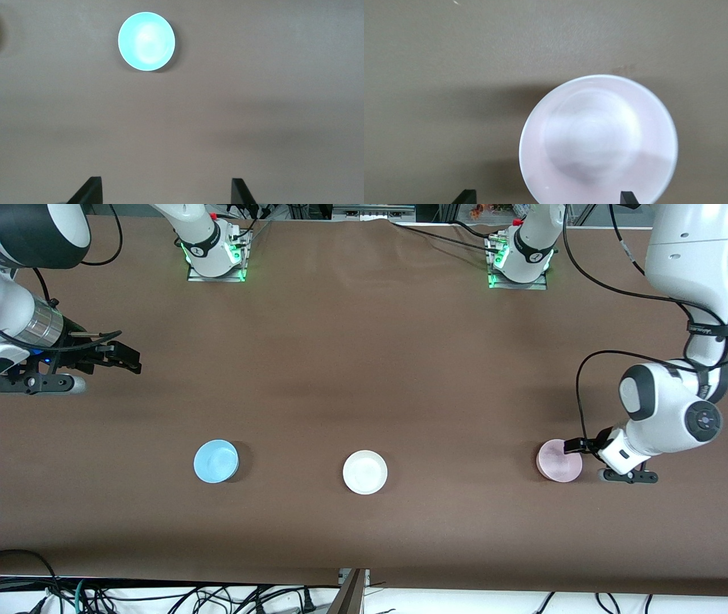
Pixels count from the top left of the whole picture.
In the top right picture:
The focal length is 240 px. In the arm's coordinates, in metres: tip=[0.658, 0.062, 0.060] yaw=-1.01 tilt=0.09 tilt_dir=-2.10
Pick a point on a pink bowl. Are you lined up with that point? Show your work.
Pink bowl: at (598, 149)
Where the gripper would land: (550, 171)
Error right in the image ≈ 0.042 m
Error up in the image ≈ 0.013 m
Image right, in the arm's axes = (cos(yaw), sin(yaw)) = (cos(-1.01), sin(-1.01)) = (0.532, -0.847)
Image up, in the arm's axes = (-sin(yaw), cos(yaw)) = (0.847, 0.532)
Move = error right * image right + error up * image up = 0.042 * (0.532, -0.847) + 0.013 * (0.847, 0.532) = (0.033, -0.029) m
New position = tip + move = (0.658, 0.062) + (0.033, -0.029) = (0.691, 0.033) m
Distance to move = sqrt(0.033^2 + (-0.029)^2) = 0.044 m
Lined up (within 0.02 m)? 0.044 >= 0.02, so no
